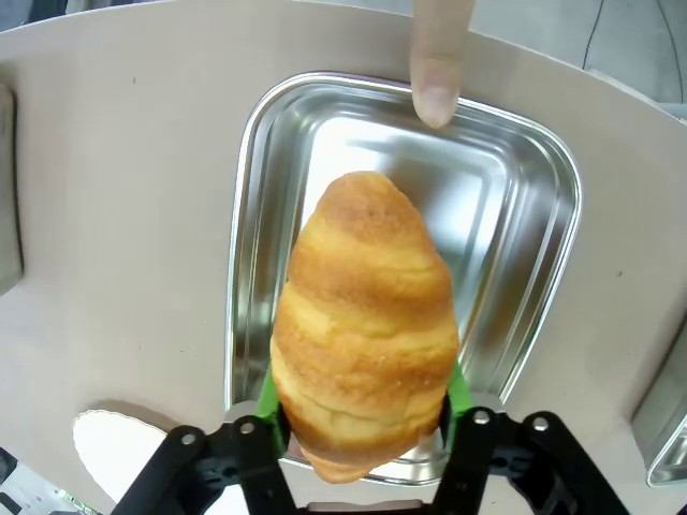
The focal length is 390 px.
Judging from the image, how far is the bread @ [362, 323] from the surface at [415, 58]?
8.1 centimetres
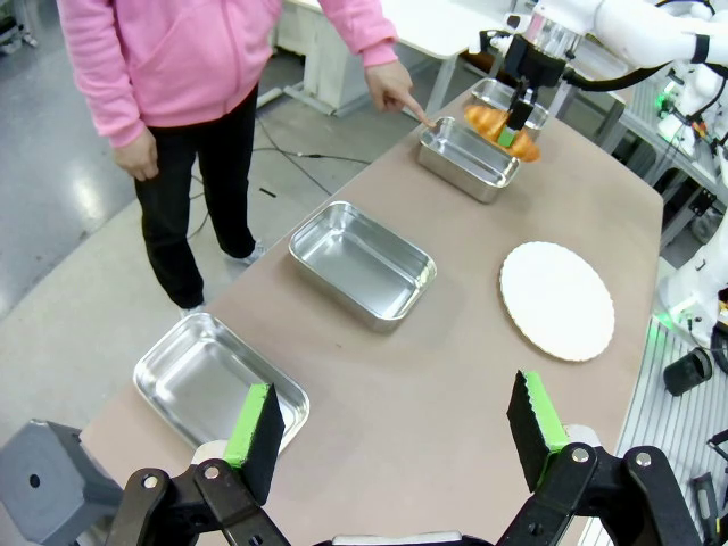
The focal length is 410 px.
Judging from the image, how far is the surface at [598, 129] from the bread @ [502, 124]?
261.6 centimetres
